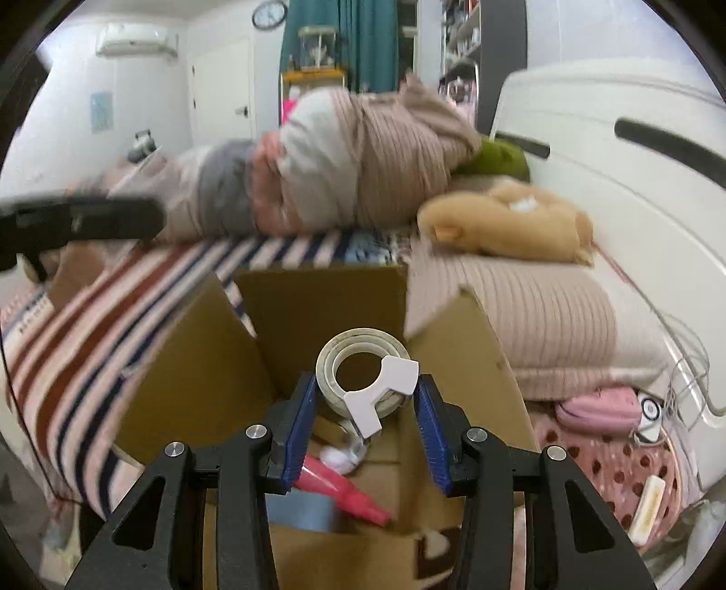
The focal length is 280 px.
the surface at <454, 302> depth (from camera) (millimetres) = 190
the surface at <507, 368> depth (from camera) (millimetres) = 127
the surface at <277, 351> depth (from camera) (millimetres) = 245
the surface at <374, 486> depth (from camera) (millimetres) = 218
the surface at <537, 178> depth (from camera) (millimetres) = 699
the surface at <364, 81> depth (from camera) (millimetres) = 2003
